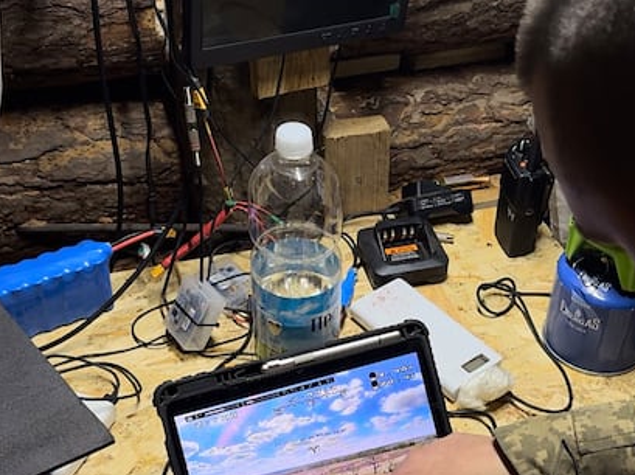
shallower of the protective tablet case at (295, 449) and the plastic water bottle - the protective tablet case
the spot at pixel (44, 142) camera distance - 1.38 m
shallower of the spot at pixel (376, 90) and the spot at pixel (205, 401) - the spot at pixel (205, 401)
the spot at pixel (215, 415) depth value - 1.15 m
